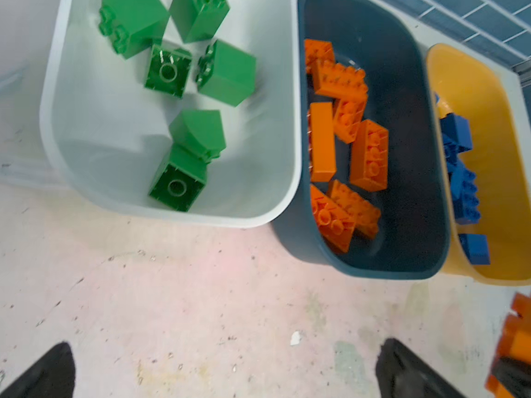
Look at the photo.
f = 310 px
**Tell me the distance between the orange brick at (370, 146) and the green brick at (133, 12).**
Straight-line distance, the orange brick at (370, 146) to the green brick at (133, 12): 0.255 m.

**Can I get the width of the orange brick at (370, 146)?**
In reality, the orange brick at (370, 146) is 0.040 m wide.

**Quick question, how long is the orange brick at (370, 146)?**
The longest side of the orange brick at (370, 146) is approximately 0.071 m.

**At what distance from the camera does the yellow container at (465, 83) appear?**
The distance between the lens and the yellow container at (465, 83) is 0.397 m.

